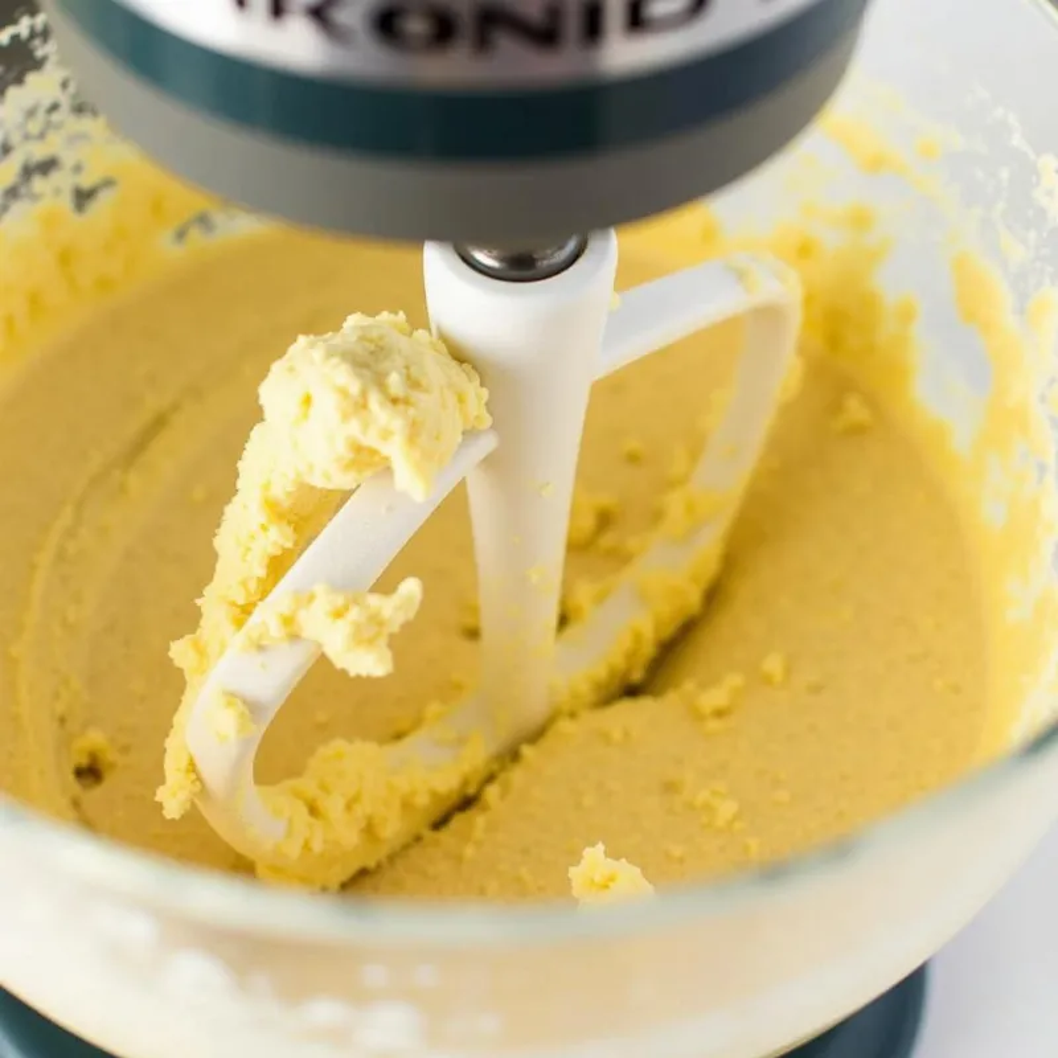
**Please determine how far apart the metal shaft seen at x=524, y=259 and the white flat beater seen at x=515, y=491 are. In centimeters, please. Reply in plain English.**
5.0 cm or so.

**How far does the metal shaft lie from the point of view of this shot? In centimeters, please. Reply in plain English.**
That's 36.3 cm.

